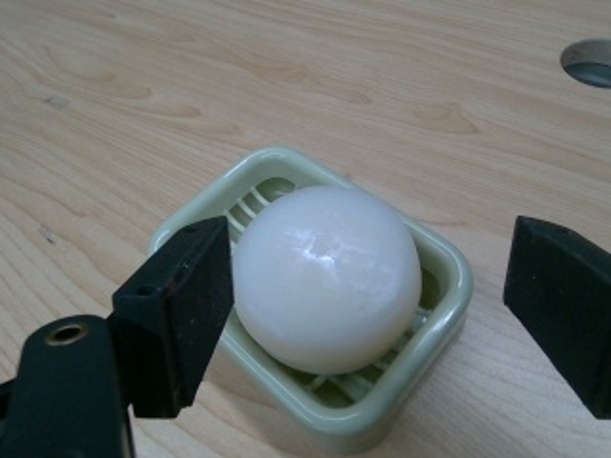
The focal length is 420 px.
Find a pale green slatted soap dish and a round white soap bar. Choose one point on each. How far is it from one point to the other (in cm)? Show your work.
Pale green slatted soap dish: at (354, 395), depth ≈ 14.1 cm
Round white soap bar: at (325, 266), depth ≈ 13.4 cm
Offset in the image plane ≈ 4.6 cm
Depth offset = 14.1 − 13.4 = 0.7 cm
Total distance = √(offset in the image plane² + depth offset²) = √(4.6² + 0.7²) = 4.7 cm
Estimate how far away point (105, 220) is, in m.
0.23
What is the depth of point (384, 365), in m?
0.14
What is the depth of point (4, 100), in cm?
31.4
